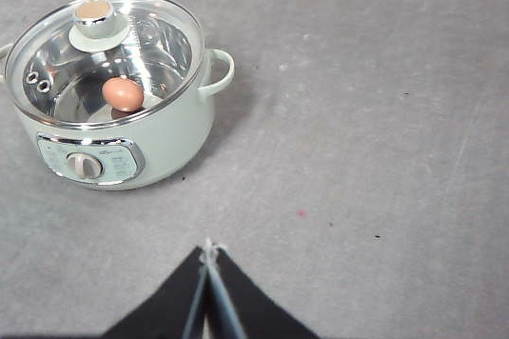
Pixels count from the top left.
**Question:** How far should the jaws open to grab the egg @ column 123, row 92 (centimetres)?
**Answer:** around 4.8 centimetres

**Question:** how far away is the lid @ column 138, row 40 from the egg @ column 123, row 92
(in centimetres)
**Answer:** around 9.1 centimetres

